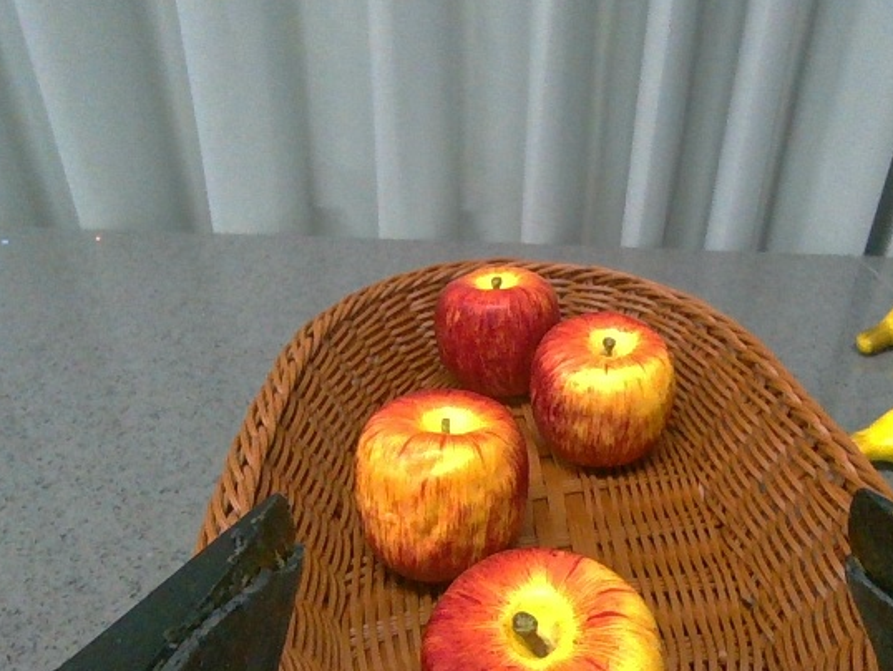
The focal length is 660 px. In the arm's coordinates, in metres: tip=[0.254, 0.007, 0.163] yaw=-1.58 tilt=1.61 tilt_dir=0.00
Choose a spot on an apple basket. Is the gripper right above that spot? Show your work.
Apple basket: at (301, 417)
Spot straight below the gripper: below the image
Error right in the image ≈ -0.095 m
Error up in the image ≈ 0.171 m
Image right, in the arm's axes = (cos(yaw), sin(yaw)) = (cos(-1.58), sin(-1.58)) = (-0.009, -1.000)
Image up, in the arm's axes = (-sin(yaw), cos(yaw)) = (1.000, -0.009)
Move = error right · image right + error up · image up = -0.095 · (-0.009, -1.000) + 0.171 · (1.000, -0.009) = (0.172, 0.093) m
Target = tip + move = (0.254, 0.007) + (0.172, 0.093) = (0.426, 0.100) m
Length of the move = √(0.172² + 0.093²) = 0.196 m
Lined up (within 0.02 m)? 0.196 ≥ 0.02, so no
